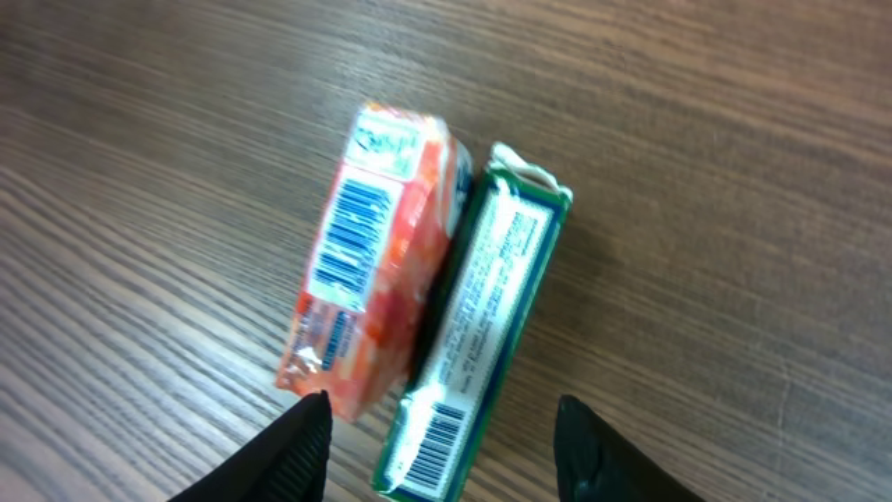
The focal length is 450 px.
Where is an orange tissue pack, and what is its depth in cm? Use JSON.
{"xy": [404, 179], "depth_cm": 10.4}
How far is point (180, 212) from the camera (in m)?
0.180
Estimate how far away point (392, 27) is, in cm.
15.9
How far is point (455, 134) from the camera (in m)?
0.154
